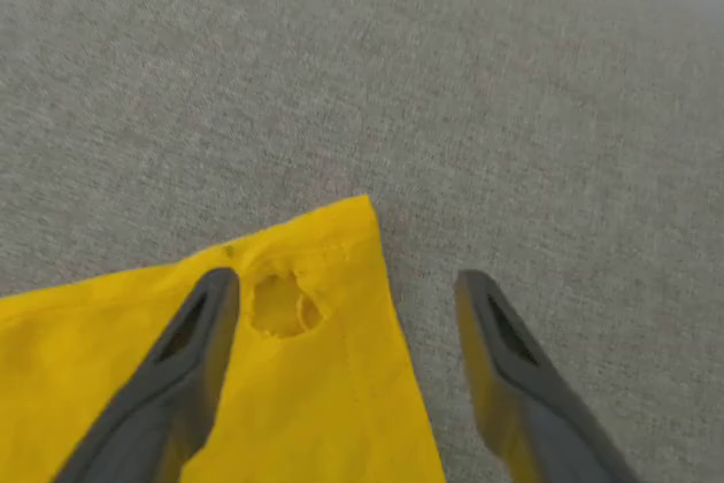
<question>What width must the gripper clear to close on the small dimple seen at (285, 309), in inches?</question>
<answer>0.7</answer>
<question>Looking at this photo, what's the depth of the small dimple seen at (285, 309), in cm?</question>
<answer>16.5</answer>
